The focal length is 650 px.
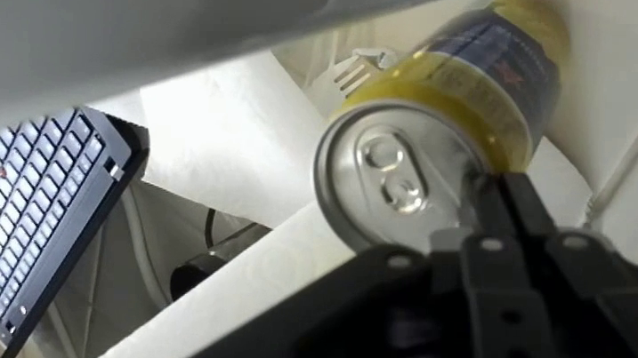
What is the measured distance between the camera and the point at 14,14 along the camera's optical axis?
0.073 m

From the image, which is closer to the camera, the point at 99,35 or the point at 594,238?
the point at 99,35

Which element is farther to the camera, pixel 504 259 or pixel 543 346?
pixel 504 259

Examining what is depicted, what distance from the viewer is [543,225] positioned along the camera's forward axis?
135mm

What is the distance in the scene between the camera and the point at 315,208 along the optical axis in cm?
23.8

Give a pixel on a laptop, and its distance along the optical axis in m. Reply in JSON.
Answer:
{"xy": [23, 208], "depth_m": 0.570}

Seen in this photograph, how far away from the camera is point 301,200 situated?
1.137ft

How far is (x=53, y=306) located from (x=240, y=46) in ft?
1.913

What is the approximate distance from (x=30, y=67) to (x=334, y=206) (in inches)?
4.56

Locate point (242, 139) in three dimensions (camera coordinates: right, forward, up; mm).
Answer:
(-41, 356, 22)

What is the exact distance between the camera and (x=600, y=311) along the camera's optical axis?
0.098 metres

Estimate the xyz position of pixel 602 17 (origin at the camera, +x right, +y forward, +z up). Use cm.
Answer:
(12.0, 26.3, 6.8)

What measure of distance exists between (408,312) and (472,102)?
72 mm

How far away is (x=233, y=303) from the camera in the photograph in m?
0.194

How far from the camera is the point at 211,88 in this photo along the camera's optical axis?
35.9cm

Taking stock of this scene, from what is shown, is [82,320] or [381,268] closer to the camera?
[381,268]

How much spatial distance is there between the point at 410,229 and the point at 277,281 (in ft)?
0.152

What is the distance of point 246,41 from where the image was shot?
10.8 cm
